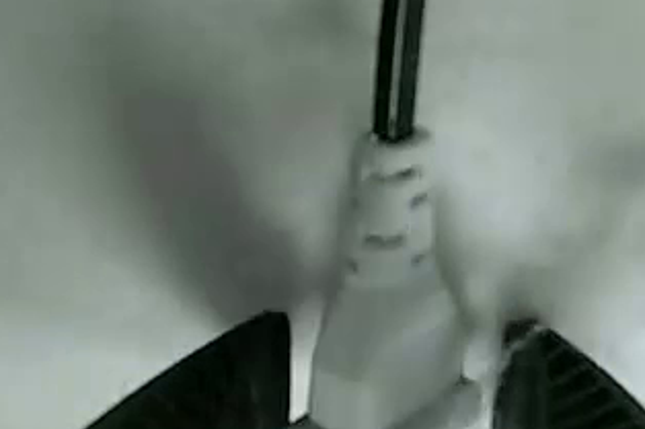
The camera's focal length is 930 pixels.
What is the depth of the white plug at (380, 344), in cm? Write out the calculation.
Physical size ≈ 1.9 cm
Opposite edges: (320, 330), (460, 364)
Size in the image = √((460 - 320)² + (364 - 330)²) = 144 px
Depth = focal length · physical size / size in the image = 930 · 1.9 / 144 = 12.3 cm
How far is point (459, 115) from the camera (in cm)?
11.2
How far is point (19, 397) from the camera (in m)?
0.130
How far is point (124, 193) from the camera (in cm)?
11.7
